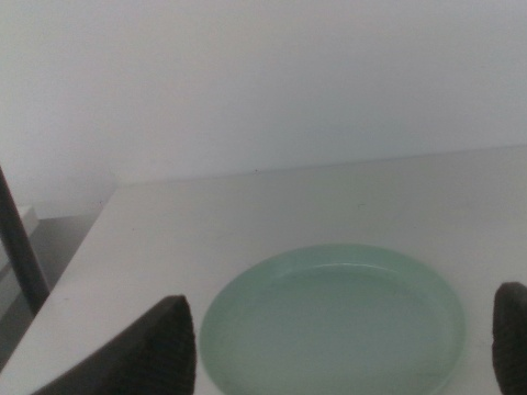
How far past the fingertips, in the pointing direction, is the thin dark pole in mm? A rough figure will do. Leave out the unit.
274

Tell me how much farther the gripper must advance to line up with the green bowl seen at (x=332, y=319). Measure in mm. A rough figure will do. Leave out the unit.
216

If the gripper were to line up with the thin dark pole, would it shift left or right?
left

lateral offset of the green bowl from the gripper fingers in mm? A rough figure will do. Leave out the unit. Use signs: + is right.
-4

